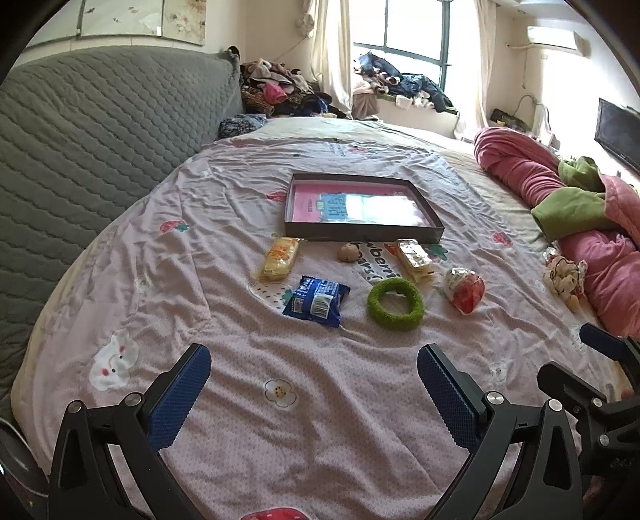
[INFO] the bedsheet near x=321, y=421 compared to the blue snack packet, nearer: the bedsheet
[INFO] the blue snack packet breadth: 5.9 centimeters
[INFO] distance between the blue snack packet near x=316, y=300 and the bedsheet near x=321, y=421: 14.3 centimeters
